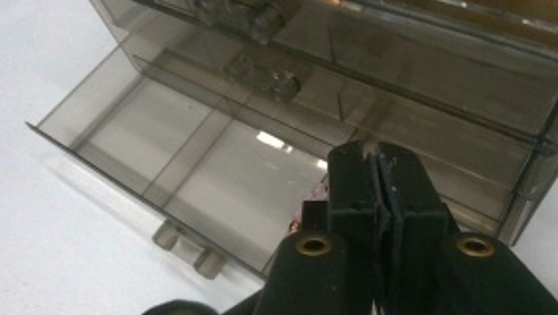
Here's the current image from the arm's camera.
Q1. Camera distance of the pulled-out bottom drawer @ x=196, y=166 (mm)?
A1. 229

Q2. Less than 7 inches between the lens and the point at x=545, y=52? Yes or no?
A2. yes

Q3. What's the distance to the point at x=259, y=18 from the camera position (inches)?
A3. 6

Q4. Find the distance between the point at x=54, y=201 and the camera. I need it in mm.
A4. 238

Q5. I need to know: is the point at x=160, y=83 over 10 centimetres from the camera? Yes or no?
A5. yes

